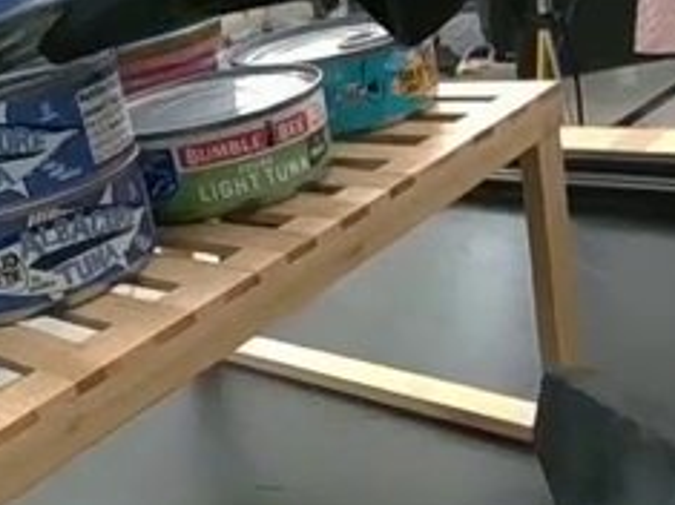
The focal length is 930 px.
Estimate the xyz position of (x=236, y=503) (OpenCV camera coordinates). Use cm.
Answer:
(-4.9, 12.1, 44.9)

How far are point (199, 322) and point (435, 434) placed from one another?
0.839ft

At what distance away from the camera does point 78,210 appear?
10.05 inches

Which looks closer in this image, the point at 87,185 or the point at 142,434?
the point at 87,185

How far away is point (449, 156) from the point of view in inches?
13.53

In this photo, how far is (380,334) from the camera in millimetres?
588

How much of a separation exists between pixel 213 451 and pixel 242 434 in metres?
0.021

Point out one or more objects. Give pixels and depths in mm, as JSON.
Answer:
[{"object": "green-labelled tin", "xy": [225, 144], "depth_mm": 304}]

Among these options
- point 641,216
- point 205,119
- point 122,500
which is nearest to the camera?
point 205,119

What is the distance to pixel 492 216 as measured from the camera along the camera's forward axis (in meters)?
0.730

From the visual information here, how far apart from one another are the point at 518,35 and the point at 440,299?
2.149 ft

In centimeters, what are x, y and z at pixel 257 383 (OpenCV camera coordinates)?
(-4.9, 7.7, 55.3)

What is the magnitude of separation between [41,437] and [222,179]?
0.121m

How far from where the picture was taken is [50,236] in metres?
0.251

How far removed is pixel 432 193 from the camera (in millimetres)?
335

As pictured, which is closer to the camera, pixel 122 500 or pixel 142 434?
pixel 122 500

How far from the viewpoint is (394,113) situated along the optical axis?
38.0 cm

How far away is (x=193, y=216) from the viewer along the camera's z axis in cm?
30.9
